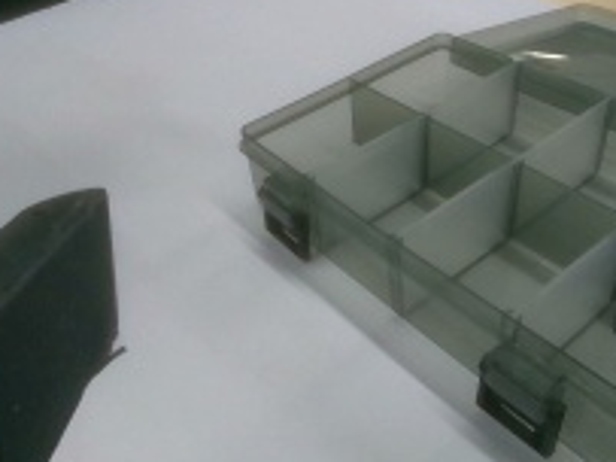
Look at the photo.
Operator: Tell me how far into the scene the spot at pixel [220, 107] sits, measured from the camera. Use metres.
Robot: I'd estimate 0.382 metres.
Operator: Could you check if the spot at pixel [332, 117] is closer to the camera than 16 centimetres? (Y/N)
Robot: N
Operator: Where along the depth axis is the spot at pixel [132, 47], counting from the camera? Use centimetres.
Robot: Approximately 45.5 centimetres.
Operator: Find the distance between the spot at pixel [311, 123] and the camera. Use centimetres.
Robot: Close to 30.5 centimetres.
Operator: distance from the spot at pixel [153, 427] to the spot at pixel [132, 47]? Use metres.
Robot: The distance is about 0.309 metres.
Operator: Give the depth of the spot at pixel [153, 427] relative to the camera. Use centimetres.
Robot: I'd estimate 22.6 centimetres.
